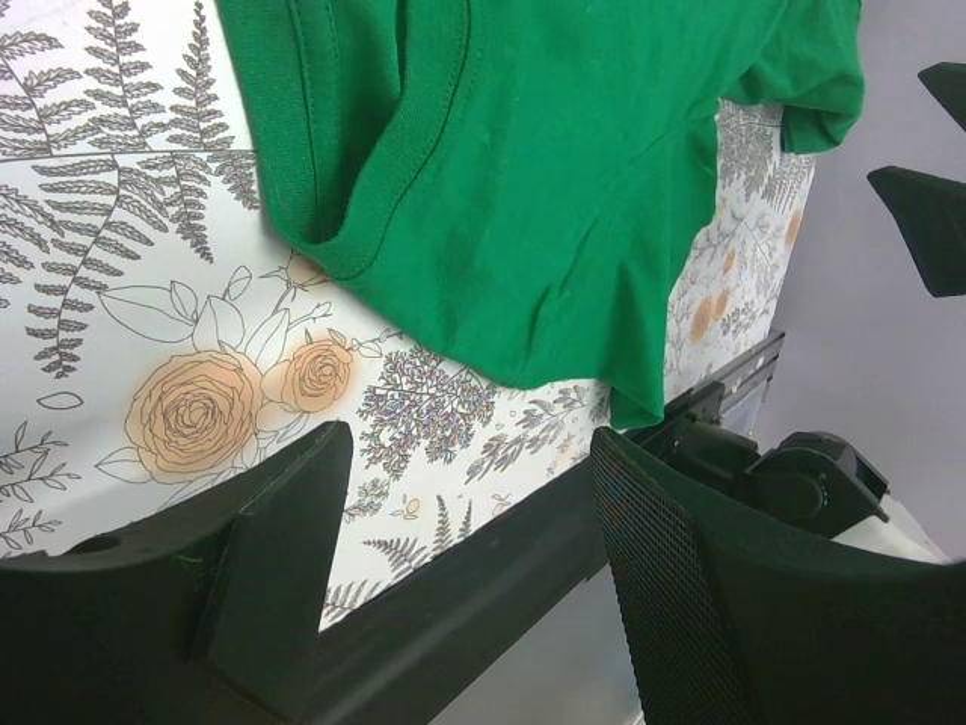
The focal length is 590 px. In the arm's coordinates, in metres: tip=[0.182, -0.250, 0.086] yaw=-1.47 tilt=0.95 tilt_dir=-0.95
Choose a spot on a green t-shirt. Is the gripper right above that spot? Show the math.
Green t-shirt: pixel (494, 165)
Going straight down, the gripper lands at: (296, 361)
Offset right in the picture ≈ 0.068 m
Offset up in the picture ≈ 0.055 m
Picture right, in the arm's axes = (cos(yaw), sin(yaw)) = (cos(-1.47), sin(-1.47)) = (0.101, -0.995)
Picture up, in the arm's axes = (-sin(yaw), cos(yaw)) = (0.995, 0.101)
Move = offset right * picture right + offset up * picture up = 0.068 * (0.101, -0.995) + 0.055 * (0.995, 0.101) = (0.062, -0.062) m
Target = tip + move = (0.182, -0.250) + (0.062, -0.062) = (0.244, -0.312) m
Length of the move = sqrt(0.062^2 + (-0.062)^2) = 0.088 m
Lined up (within 0.02 m)? 0.088 >= 0.02, so no
